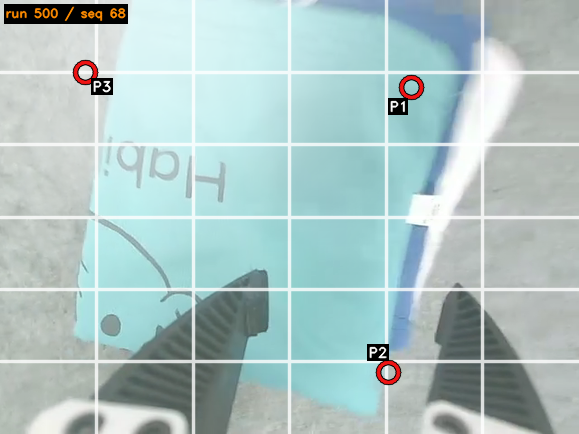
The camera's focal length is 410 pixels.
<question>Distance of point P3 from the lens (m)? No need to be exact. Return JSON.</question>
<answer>{"estimate_m": 0.20}</answer>
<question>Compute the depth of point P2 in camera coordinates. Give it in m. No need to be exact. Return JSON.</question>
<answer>{"estimate_m": 0.27}</answer>
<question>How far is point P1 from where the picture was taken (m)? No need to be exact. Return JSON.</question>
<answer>{"estimate_m": 0.16}</answer>
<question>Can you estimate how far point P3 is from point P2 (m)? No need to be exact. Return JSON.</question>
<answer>{"estimate_m": 0.25}</answer>
